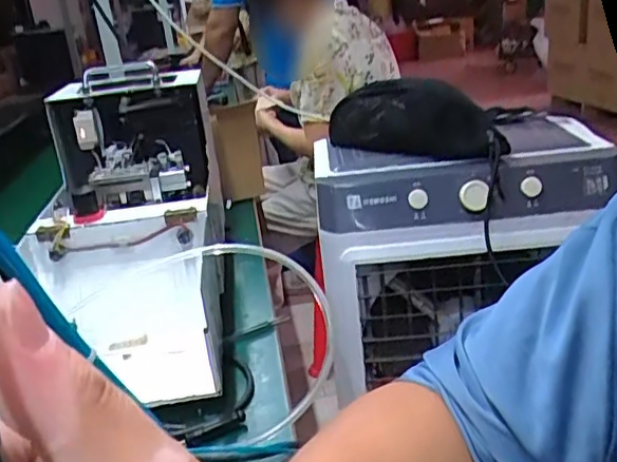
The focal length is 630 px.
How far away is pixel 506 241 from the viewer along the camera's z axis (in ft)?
2.694

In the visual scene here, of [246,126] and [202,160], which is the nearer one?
[202,160]

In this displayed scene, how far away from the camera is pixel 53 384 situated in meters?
0.141

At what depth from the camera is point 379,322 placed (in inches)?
34.94

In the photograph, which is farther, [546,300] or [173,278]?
[173,278]

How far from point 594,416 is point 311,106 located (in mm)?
1219

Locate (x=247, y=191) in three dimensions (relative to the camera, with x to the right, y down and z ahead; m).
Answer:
(-0.124, -0.081, 1.289)

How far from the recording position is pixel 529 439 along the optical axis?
1.068 feet

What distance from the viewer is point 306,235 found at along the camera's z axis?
5.980ft

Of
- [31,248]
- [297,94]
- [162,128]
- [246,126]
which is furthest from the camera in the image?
[297,94]

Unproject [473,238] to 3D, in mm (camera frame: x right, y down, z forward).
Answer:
(212, 10, 812)

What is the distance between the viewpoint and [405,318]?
896 millimetres

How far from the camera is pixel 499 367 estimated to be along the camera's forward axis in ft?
1.127

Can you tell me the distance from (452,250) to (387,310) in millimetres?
130

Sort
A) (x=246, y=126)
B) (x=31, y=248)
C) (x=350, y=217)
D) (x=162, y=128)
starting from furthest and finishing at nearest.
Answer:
(x=246, y=126)
(x=162, y=128)
(x=350, y=217)
(x=31, y=248)

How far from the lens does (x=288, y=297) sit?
216.7 cm

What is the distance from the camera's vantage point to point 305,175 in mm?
1685

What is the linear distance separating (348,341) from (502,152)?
337 mm

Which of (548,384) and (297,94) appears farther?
(297,94)

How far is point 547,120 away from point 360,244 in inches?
14.73

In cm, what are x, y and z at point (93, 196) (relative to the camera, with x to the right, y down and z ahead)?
(-25.6, -4.1, 75.3)

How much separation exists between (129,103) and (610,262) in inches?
27.26

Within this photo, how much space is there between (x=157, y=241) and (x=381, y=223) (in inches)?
11.23
